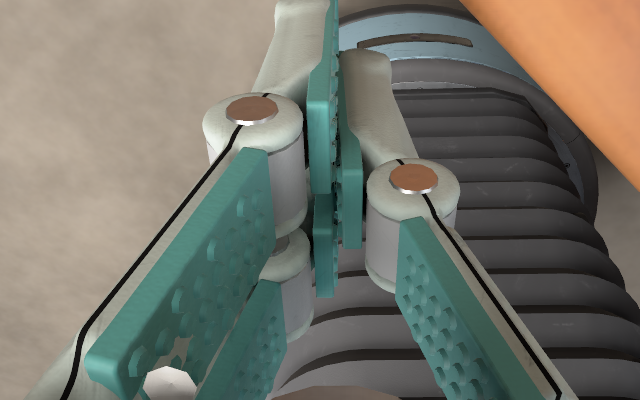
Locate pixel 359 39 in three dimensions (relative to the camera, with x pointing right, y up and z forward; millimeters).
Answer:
(49, 201, 758)

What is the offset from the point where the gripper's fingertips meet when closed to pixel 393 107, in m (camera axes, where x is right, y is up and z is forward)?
(0.011, 0.000, -0.013)

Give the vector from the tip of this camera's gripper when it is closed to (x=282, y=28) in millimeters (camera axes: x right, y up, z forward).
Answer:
(-11, 16, -15)

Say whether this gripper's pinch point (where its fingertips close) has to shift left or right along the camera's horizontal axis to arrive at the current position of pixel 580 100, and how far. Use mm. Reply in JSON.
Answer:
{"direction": "right", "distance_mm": 58}

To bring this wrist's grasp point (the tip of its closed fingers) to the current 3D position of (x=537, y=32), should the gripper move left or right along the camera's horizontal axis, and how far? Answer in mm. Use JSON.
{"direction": "right", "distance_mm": 44}

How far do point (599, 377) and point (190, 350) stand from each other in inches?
15.38

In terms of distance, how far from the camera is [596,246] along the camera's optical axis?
529 mm

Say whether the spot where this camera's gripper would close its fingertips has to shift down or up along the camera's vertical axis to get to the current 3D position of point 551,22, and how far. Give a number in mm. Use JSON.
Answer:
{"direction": "up", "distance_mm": 21}

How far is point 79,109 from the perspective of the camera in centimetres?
99.7

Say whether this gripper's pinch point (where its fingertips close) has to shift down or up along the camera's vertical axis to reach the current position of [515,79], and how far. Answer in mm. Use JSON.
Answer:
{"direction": "up", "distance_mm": 120}

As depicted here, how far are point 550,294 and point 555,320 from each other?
31 millimetres

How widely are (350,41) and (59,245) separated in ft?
2.464

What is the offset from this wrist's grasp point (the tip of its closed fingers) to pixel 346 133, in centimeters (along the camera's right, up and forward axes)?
(0.1, -0.5, -2.2)

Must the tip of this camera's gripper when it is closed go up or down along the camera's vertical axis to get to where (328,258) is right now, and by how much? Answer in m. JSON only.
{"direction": "down", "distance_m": 0.028}

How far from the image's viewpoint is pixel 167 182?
1086 millimetres

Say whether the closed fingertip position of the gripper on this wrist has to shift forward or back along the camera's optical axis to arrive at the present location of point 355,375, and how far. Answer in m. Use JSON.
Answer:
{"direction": "forward", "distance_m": 0.268}

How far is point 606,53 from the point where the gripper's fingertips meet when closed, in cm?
6.3

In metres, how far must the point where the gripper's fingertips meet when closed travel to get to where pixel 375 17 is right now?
0.707

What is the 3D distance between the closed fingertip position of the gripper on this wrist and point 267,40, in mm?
821

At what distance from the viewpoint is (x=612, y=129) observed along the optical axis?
0.149m
